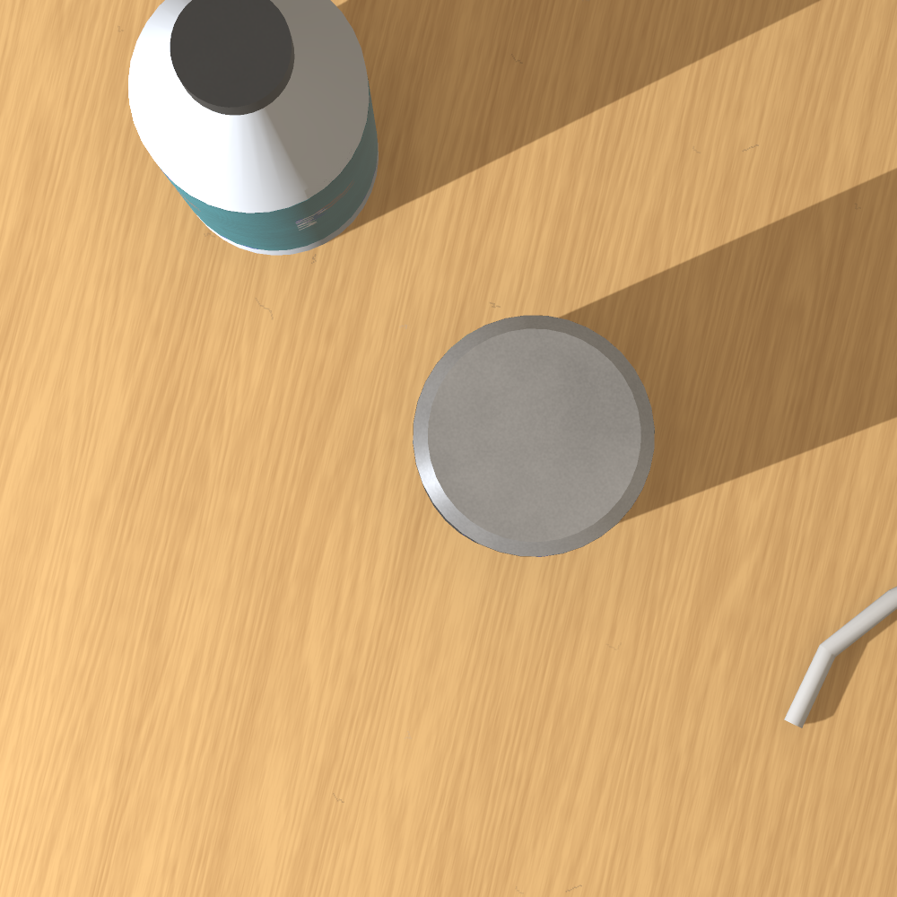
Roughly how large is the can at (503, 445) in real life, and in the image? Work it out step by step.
Physical size ≈ 6.6 cm
Edge pixels: (419, 474), (648, 397)
Size in pixels = √((648 - 419)² + (474 - 397)²) = 242 px
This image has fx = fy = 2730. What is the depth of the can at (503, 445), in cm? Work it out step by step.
Distance from the camera = focal length · physical size / size in pixels = 2730 · 6.6 / 242 = 74.5 cm
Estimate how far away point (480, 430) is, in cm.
74.1
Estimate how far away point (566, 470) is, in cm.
74.1
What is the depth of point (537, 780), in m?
0.860
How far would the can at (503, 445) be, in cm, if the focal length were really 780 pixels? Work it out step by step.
Distance from the camera = focal length · physical size / size in pixels = 780 · 6.6 / 242 = 21.3 cm
